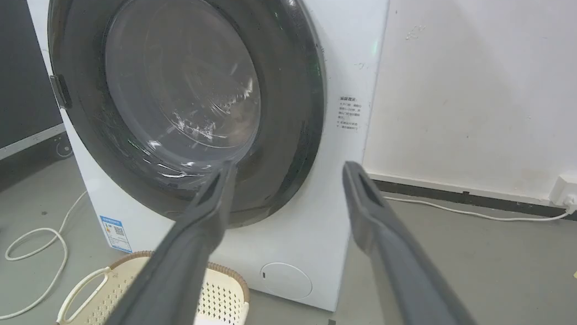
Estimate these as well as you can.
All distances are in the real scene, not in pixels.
Operator: Next, the distance between pixel 537,48 and pixel 223,294.
Robot: 101.0 cm
Operator: Out of pixel 168,252 and pixel 437,137, which one is the farther away?
Robot: Pixel 437,137
Operator: From the camera, how far is pixel 169,277?
Robot: 6.6 cm
Operator: Pixel 223,294 — depth?
Robot: 55.3 cm
Operator: Nearer to camera: pixel 31,135, or pixel 537,48?
Robot: Pixel 537,48
Operator: From the camera, how far is pixel 546,173?
Robot: 85.9 cm
Operator: What is the distance between pixel 437,137 and pixel 169,277, measured point to point?
Robot: 97.7 cm
